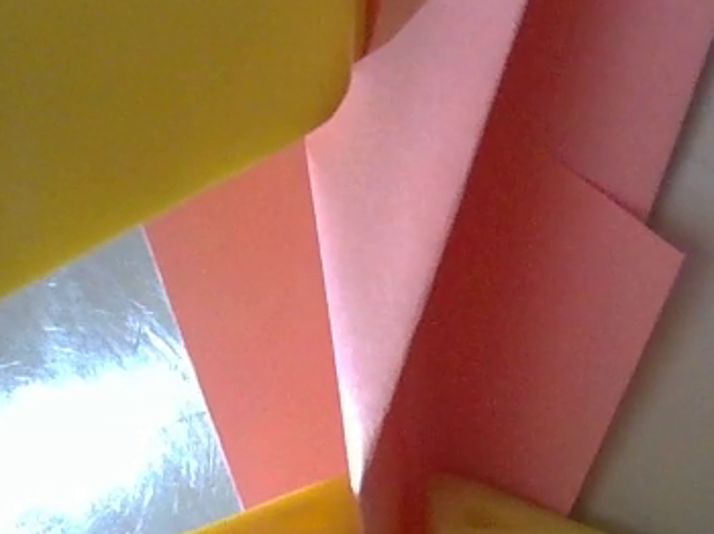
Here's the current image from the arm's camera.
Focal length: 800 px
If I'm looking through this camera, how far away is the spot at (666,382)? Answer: 70 mm
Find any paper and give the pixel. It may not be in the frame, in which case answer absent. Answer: (562,145)
